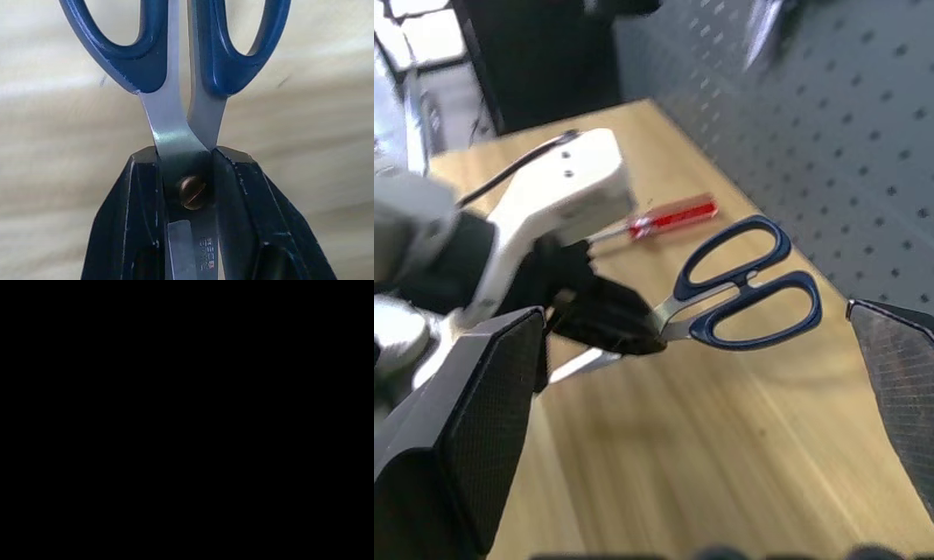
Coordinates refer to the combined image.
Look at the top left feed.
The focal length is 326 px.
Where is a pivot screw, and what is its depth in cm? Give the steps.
Location: (191, 192)
Opposite edges: (190, 175), (195, 209)
Apparent size = √((195 - 190)² + (209 - 175)²) = 34 px
Real size ≈ 1.0 cm
Depth = focal length × real size / apparent size = 326 × 1.0 / 34 = 9.6 cm
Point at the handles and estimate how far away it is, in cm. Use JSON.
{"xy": [143, 71], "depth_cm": 8.4}
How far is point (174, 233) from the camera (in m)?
0.094
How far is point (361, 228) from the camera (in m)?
0.146
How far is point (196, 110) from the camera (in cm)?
9.3
